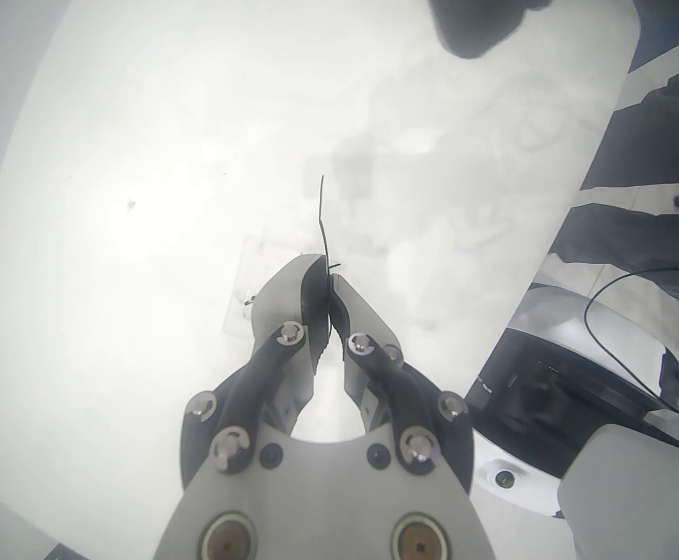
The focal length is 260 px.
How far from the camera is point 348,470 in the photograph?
0.187 feet

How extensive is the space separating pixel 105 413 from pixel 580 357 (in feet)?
3.23

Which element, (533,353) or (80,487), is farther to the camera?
(533,353)

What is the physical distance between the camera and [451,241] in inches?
10.13

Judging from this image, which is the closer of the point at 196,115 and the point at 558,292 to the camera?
the point at 196,115

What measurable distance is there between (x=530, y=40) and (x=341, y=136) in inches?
8.77

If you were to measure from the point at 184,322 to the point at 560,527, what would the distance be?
1.80m

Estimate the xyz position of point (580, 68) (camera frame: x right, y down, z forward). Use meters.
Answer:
(0.265, -0.224, 0.234)

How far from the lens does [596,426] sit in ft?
1.85

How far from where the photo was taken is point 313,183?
25.4 cm

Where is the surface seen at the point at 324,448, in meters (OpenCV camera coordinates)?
(-0.001, 0.041, 0.061)

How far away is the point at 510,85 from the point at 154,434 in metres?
0.55

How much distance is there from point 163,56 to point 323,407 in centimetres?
40.9

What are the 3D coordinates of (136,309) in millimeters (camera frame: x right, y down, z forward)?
(-215, 33, 273)

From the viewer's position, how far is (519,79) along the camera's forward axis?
0.24 metres

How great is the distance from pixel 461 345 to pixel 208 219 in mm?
300

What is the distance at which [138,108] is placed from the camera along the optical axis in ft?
0.81

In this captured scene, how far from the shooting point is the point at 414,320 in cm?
26.7

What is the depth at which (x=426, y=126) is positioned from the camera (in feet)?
0.80

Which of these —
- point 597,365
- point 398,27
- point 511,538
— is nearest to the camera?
point 398,27

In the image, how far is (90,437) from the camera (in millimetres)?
293

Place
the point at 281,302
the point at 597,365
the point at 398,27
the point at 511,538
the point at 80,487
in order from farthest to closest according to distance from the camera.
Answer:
the point at 511,538, the point at 597,365, the point at 80,487, the point at 398,27, the point at 281,302

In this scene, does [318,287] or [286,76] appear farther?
[286,76]
